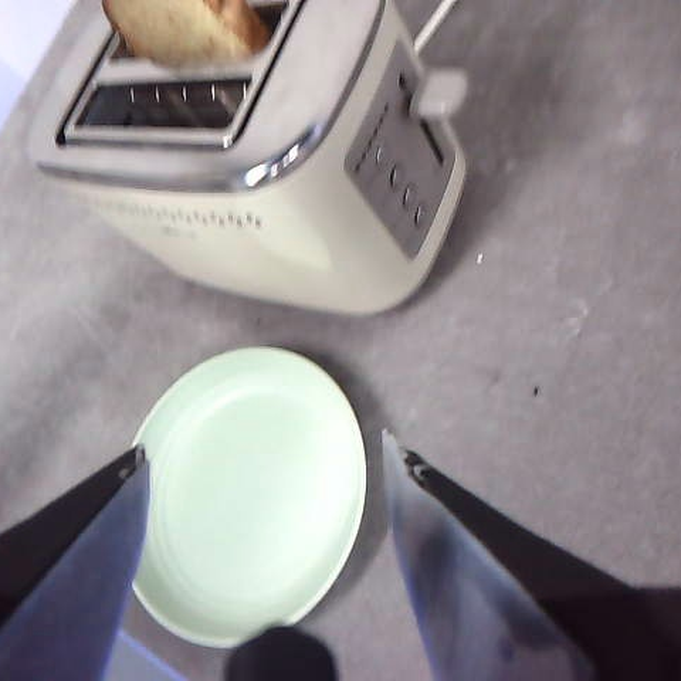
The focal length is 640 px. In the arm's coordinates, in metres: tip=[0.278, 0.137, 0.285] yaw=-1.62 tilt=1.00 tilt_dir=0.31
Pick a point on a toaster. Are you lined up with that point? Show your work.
Toaster: pixel (285, 176)
Where the gripper would land, going straight down: (509, 623)
Error right in the image ≈ -0.042 m
Error up in the image ≈ 0.183 m
Image right, in the arm's axes = (cos(yaw), sin(yaw)) = (cos(-1.62), sin(-1.62)) = (-0.049, -0.999)
Image up, in the arm's axes = (-sin(yaw), cos(yaw)) = (0.999, -0.049)
Move = error right * image right + error up * image up = -0.042 * (-0.049, -0.999) + 0.183 * (0.999, -0.049) = (0.185, 0.033) m
New position = tip + move = (0.278, 0.137) + (0.185, 0.033) = (0.463, 0.170) m
Distance to move = sqrt(0.185^2 + 0.033^2) = 0.188 m
Lined up (within 0.02 m)? 0.188 >= 0.02, so no
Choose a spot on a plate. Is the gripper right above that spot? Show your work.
Plate: pixel (251, 440)
Where the gripper would land, going straight down: (509, 623)
Error right in the image ≈ -0.160 m
Error up in the image ≈ 0.130 m
Image right, in the arm's axes = (cos(yaw), sin(yaw)) = (cos(-1.62), sin(-1.62)) = (-0.049, -0.999)
Image up, in the arm's axes = (-sin(yaw), cos(yaw)) = (0.999, -0.049)
Move = error right * image right + error up * image up = -0.160 * (-0.049, -0.999) + 0.130 * (0.999, -0.049) = (0.138, 0.153) m
New position = tip + move = (0.278, 0.137) + (0.138, 0.153) = (0.416, 0.290) m
Distance to move = sqrt(0.138^2 + 0.153^2) = 0.206 m
Lined up (within 0.02 m)? 0.206 >= 0.02, so no
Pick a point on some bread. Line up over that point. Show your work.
Bread: pixel (166, 31)
Where the gripper would land, going straight down: (509, 623)
Error right in the image ≈ -0.113 m
Error up in the image ≈ 0.319 m
Image right, in the arm's axes = (cos(yaw), sin(yaw)) = (cos(-1.62), sin(-1.62)) = (-0.049, -0.999)
Image up, in the arm's axes = (-sin(yaw), cos(yaw)) = (0.999, -0.049)
Move = error right * image right + error up * image up = -0.113 * (-0.049, -0.999) + 0.319 * (0.999, -0.049) = (0.324, 0.097) m
New position = tip + move = (0.278, 0.137) + (0.324, 0.097) = (0.602, 0.234) m
Distance to move = sqrt(0.324^2 + 0.097^2) = 0.338 m
Lined up to begin with (within 0.02 m)? 0.338 >= 0.02, so no
